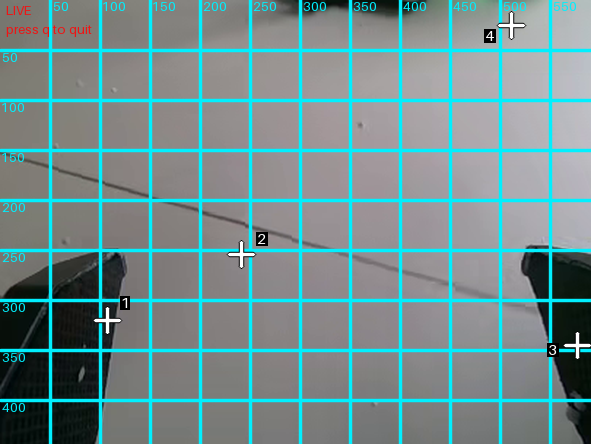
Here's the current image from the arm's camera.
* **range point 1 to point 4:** 39.9 cm.
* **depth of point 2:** 25.7 cm.
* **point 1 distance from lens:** 9.0 cm.
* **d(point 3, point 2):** 18.0 cm.
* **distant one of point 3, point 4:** Point 4.
